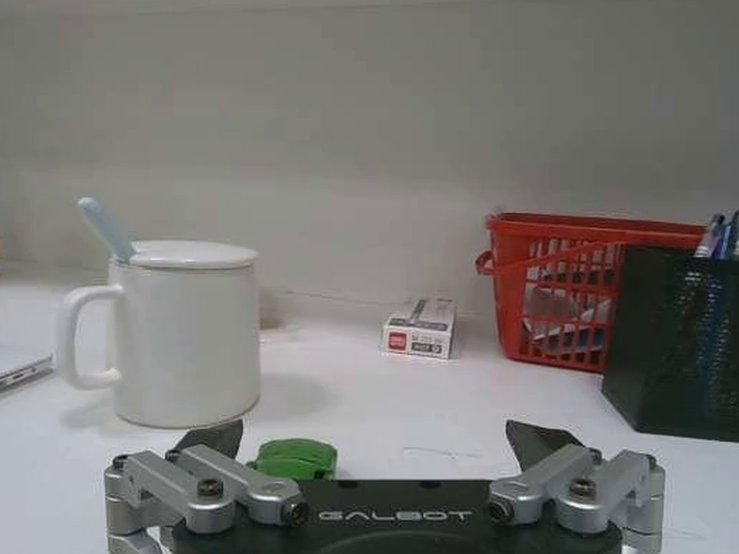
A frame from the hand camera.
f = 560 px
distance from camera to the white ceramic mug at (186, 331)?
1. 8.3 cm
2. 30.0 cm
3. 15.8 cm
2
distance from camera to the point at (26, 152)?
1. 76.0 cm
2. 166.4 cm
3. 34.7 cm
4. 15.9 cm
1
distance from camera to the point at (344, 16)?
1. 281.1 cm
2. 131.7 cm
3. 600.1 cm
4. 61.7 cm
4
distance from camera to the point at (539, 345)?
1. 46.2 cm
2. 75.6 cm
1
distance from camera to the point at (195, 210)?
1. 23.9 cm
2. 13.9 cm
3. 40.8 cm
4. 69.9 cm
4
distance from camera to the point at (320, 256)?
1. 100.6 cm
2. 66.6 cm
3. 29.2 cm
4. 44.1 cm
2
